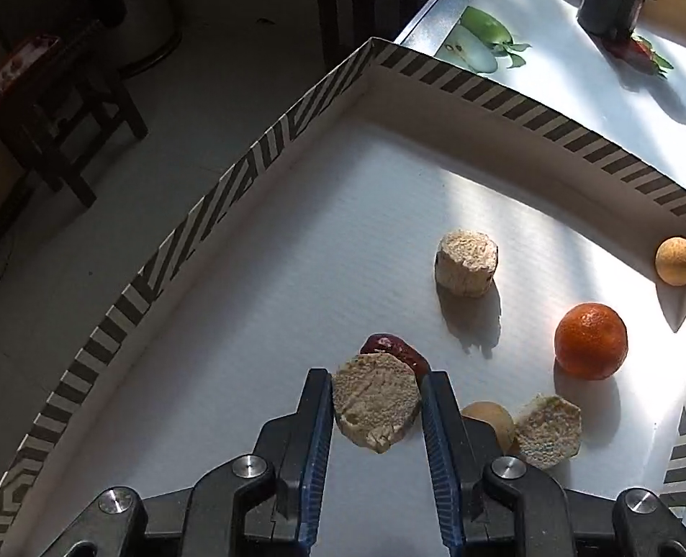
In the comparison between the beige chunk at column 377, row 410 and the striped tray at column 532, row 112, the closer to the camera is the beige chunk.
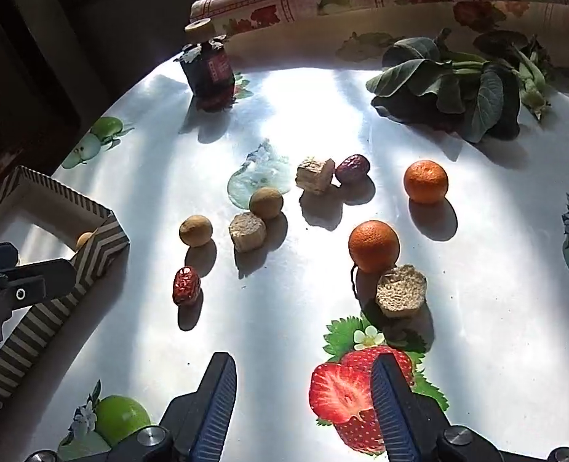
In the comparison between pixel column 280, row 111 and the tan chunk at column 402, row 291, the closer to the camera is the tan chunk at column 402, row 291.
